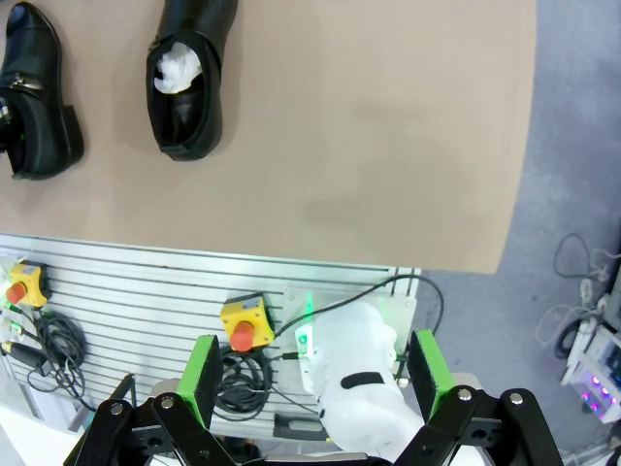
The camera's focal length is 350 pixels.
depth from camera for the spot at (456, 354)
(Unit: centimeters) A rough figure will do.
159 cm
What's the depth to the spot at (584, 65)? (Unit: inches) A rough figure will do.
44 in
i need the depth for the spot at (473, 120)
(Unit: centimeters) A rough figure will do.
39 cm
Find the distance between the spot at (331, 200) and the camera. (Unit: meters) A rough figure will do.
0.43 m
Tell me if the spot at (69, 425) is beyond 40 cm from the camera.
yes
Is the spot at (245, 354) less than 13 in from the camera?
no
